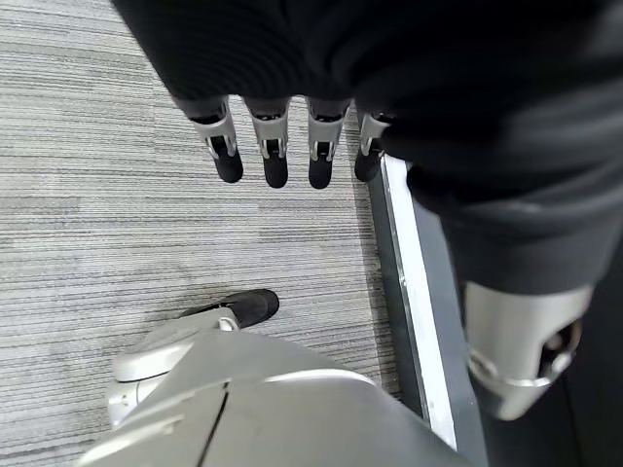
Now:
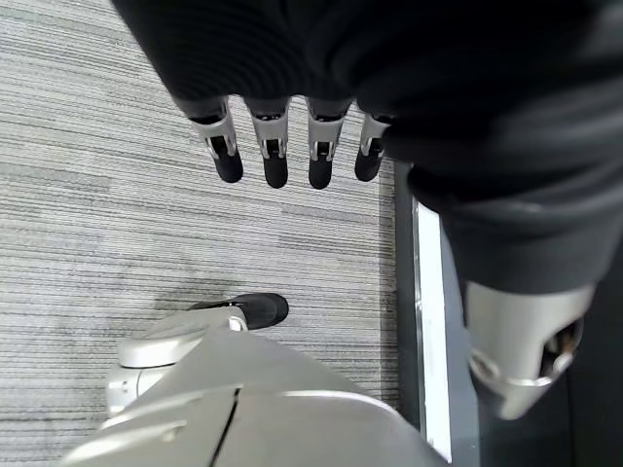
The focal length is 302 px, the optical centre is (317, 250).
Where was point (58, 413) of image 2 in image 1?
[65, 439]
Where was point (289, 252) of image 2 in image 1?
[272, 246]
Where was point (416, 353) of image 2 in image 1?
[406, 324]
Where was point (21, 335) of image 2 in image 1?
[14, 367]
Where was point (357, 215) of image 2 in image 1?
[333, 201]
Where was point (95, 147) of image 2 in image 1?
[59, 168]
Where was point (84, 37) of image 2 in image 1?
[30, 58]
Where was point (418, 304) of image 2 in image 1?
[402, 280]
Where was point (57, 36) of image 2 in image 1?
[3, 61]
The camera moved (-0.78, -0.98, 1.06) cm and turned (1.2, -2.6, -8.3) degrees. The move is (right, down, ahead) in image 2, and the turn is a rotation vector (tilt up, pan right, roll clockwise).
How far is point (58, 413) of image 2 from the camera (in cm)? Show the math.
Same point in image 1: (65, 439)
Lens distortion: small
Corrected for the turn = (65, 439) rotated by (-1.2, 2.6, 8.3) degrees = (61, 404)
Disparity in y = 404 − 413 = -9 px, too small to triangulate
Estimated depth ≈ 47.0 cm
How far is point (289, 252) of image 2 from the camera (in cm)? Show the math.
Same point in image 1: (272, 246)
Lens distortion: small
Corrected for the turn = (272, 246) rotated by (-1.2, 2.6, 8.3) degrees = (286, 247)
Disparity in y = 247 − 252 = -5 px, too small to triangulate
Estimated depth ≈ 62.7 cm
